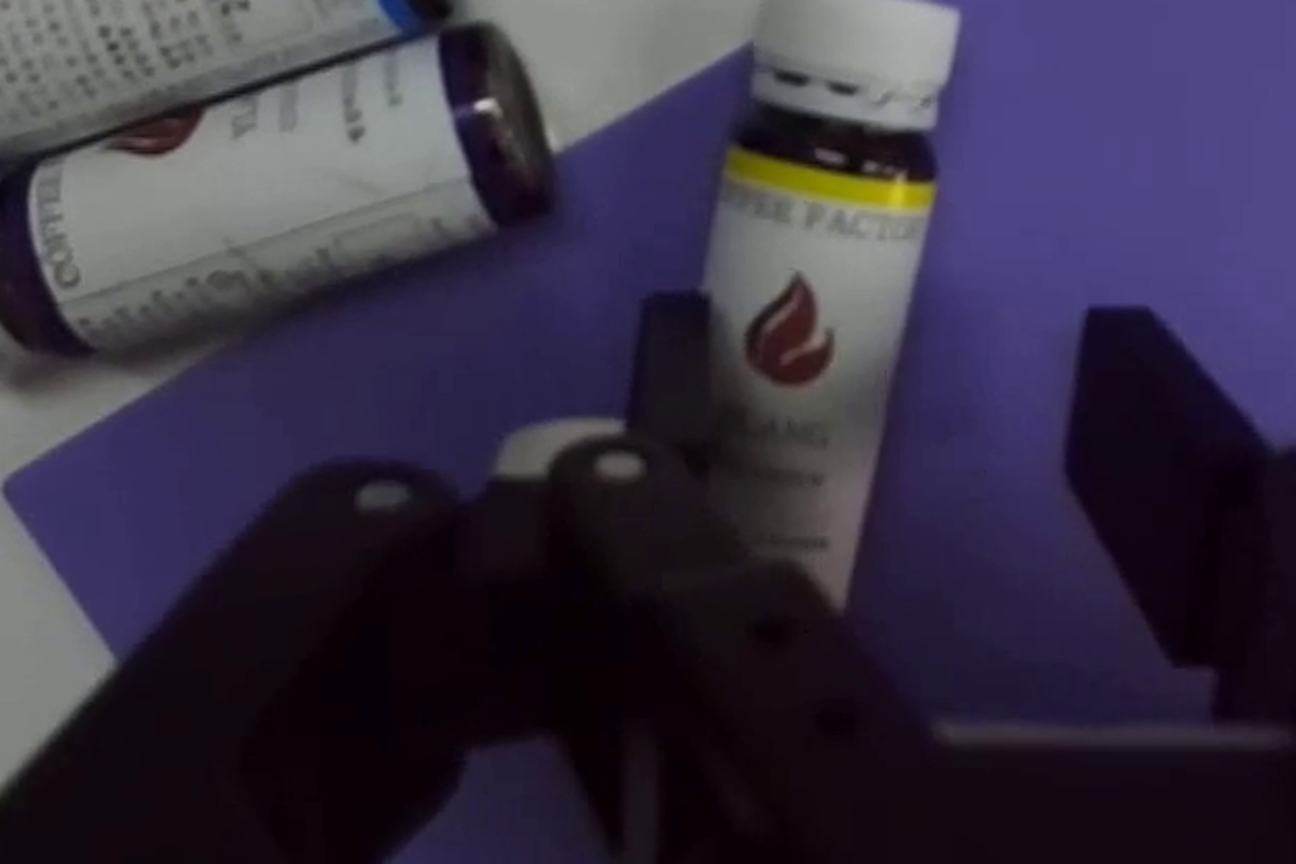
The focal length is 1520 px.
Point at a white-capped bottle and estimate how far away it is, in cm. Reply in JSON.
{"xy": [829, 171], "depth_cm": 16.1}
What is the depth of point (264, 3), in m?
0.164
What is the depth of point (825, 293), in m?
0.163
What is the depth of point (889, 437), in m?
0.193
